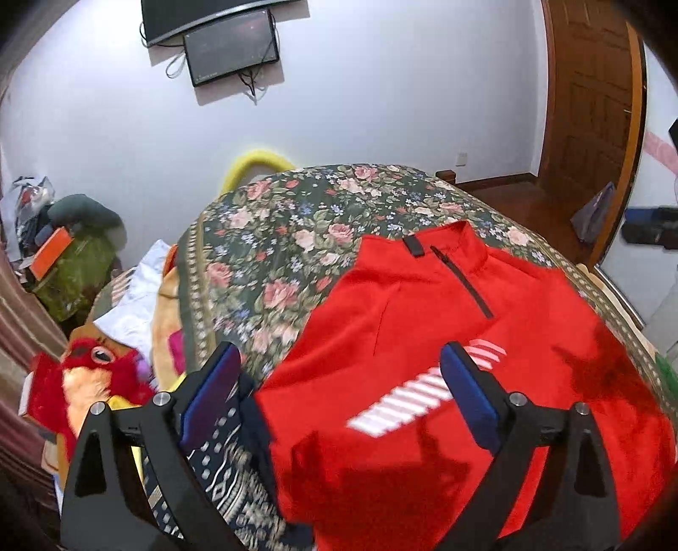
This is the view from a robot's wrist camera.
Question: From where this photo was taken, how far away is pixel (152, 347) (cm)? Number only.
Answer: 37.4

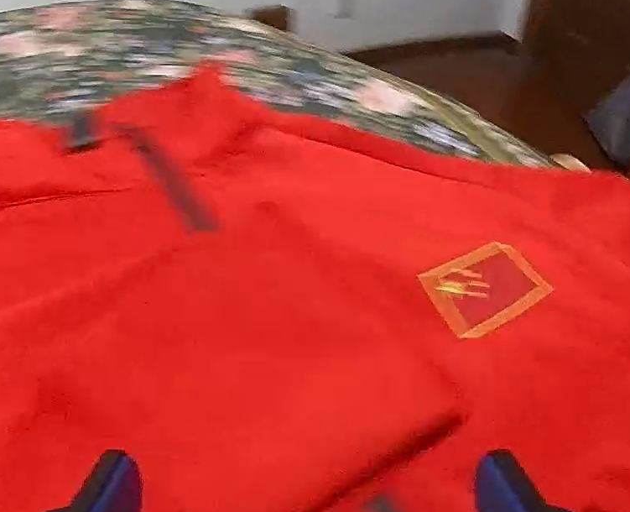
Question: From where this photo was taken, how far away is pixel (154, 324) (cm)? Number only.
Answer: 21.6

